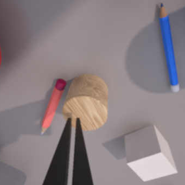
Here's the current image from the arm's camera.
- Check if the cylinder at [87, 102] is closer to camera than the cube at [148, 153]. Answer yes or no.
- Yes.
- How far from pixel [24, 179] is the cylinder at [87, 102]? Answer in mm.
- 243 mm.
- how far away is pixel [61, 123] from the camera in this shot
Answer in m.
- 0.234 m.
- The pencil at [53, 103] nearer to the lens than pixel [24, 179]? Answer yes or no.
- Yes.
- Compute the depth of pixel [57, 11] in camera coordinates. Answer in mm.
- 155 mm.
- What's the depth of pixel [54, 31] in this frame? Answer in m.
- 0.165 m.
